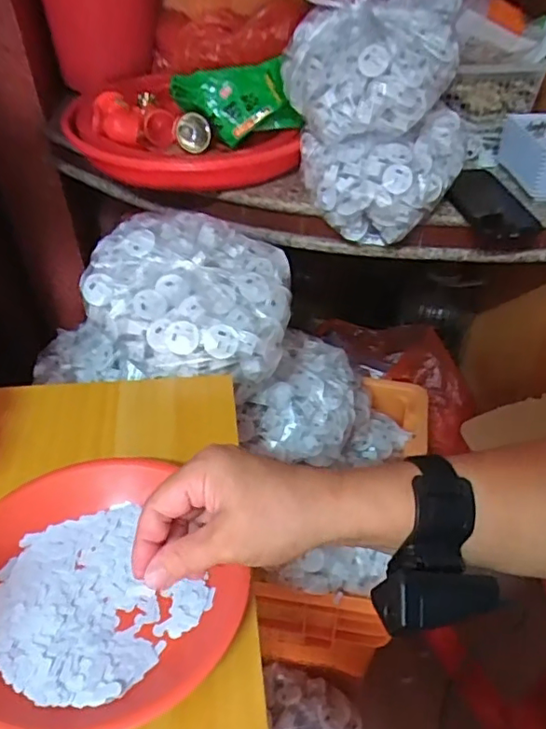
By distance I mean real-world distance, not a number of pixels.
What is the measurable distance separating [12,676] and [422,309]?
0.945 m

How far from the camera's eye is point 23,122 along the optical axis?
0.870m

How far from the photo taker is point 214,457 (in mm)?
323

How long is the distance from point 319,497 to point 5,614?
22.4cm

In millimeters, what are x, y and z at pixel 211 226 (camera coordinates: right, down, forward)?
(-66, -150, 635)

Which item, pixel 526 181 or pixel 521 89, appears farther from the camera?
pixel 521 89

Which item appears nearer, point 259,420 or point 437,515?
point 437,515

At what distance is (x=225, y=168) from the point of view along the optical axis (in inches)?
27.51

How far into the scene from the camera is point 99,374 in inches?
24.78

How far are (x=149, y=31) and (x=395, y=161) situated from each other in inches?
20.03

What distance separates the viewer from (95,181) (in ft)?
2.782

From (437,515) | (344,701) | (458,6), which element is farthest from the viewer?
(344,701)

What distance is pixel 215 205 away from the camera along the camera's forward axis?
771 millimetres

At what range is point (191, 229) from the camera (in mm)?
628

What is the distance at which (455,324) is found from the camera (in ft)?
3.669

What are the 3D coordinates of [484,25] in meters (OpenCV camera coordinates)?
(0.250, -0.395, 0.686)

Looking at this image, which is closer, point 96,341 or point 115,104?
point 96,341

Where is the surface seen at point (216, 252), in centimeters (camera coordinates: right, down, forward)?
(-5.9, -11.8, 61.4)

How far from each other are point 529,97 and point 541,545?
0.758 metres

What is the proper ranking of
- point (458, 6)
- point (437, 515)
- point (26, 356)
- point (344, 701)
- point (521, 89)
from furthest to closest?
1. point (26, 356)
2. point (521, 89)
3. point (344, 701)
4. point (458, 6)
5. point (437, 515)

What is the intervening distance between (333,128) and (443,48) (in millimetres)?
143

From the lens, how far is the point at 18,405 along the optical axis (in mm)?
519

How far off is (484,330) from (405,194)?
0.506 metres
